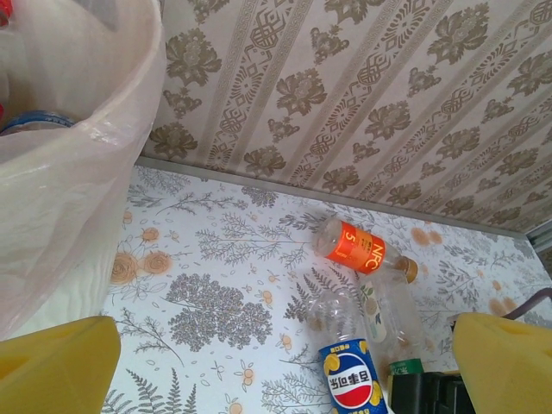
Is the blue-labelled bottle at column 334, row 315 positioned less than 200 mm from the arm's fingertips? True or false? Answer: False.
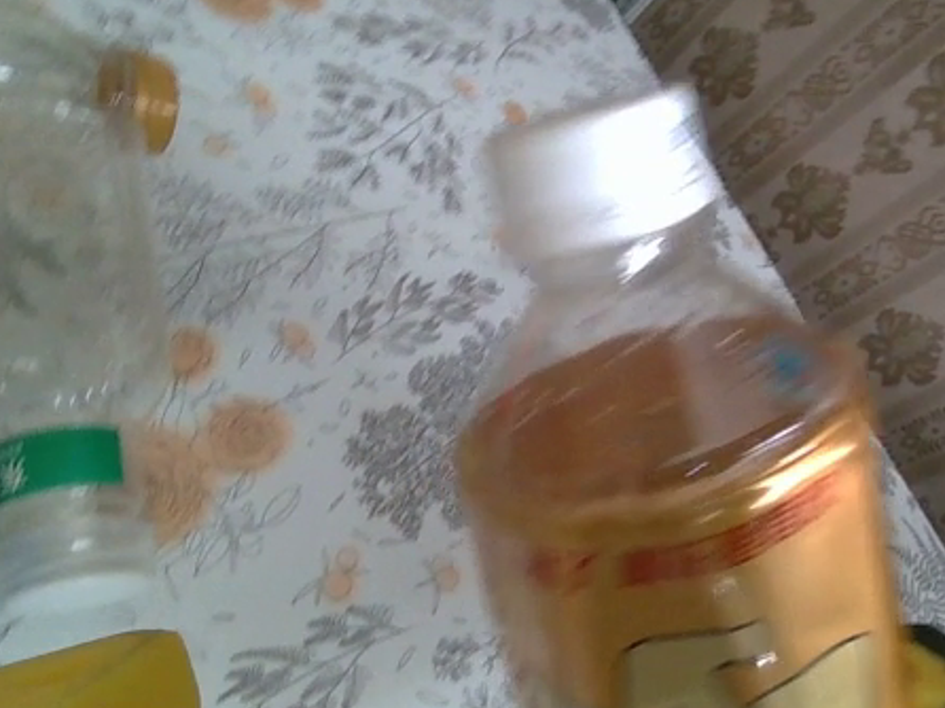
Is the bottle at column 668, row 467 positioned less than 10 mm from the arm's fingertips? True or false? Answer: False.
